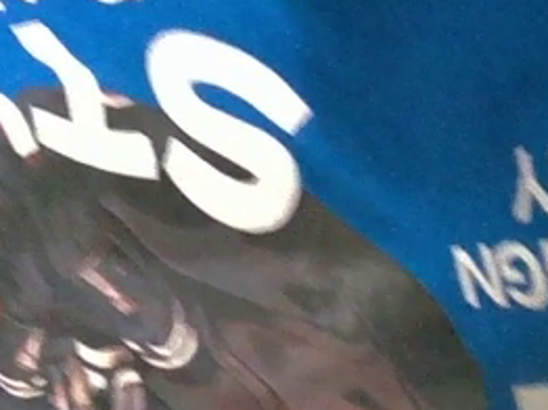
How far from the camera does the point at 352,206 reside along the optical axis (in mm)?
104

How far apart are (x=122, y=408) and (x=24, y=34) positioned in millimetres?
71

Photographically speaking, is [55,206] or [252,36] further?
[55,206]

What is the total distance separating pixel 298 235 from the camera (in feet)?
0.370

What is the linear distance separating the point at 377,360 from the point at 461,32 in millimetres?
46

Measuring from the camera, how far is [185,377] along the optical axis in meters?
0.137

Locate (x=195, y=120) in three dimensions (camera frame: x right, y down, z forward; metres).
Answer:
(-0.011, -0.012, 0.118)

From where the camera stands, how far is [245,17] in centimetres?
9.9

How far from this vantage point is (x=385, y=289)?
0.348ft

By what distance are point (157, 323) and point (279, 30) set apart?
0.062 metres

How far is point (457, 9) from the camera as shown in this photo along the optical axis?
86 millimetres

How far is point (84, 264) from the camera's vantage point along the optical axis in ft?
0.491

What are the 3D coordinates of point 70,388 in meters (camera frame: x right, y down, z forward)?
(-0.041, 0.037, 0.164)

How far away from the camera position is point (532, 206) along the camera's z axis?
0.291 ft

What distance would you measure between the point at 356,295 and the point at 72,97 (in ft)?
0.190

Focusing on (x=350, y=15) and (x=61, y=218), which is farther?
(x=61, y=218)

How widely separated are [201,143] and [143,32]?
1.8 centimetres

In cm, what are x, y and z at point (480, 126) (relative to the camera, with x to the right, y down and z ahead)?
(2.2, -0.9, 9.0)

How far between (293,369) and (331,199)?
2.8cm

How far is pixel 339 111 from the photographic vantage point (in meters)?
0.099

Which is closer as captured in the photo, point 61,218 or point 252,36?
point 252,36
